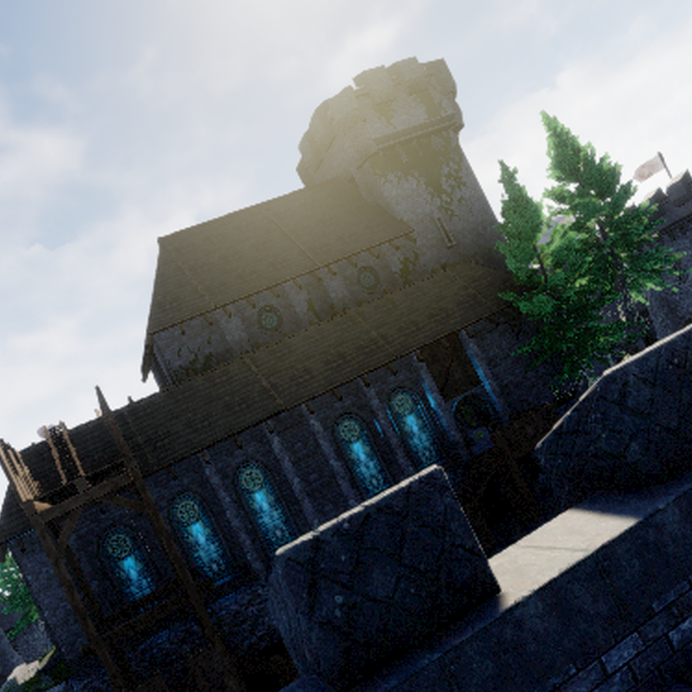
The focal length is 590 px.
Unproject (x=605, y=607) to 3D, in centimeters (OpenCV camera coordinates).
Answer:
(175, 179, 399)

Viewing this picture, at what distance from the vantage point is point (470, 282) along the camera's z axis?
32055 mm

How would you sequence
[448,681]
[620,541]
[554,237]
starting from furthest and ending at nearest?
[554,237] → [620,541] → [448,681]

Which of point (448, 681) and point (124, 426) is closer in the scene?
point (448, 681)

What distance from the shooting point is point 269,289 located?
30.2m

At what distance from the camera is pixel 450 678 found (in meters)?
3.47

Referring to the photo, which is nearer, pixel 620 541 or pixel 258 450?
pixel 620 541

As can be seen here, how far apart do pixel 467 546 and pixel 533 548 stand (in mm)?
863

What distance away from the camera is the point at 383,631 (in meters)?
3.67

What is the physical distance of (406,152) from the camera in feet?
117

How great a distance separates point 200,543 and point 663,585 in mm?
21399

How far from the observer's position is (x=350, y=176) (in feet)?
119

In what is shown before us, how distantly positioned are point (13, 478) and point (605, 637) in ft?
53.0

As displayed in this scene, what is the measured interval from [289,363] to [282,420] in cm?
292

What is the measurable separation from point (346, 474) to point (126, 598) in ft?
34.7

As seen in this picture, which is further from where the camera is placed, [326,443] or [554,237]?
[554,237]

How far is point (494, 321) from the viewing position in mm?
30124

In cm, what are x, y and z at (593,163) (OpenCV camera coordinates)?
(1139, -825, 3086)

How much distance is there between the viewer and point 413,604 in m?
3.80

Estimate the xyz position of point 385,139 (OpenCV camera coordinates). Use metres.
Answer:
(1.92, -10.91, 34.67)

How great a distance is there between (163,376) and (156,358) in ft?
3.49

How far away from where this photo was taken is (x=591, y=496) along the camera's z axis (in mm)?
5270

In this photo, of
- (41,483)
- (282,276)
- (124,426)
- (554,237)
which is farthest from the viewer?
(282,276)
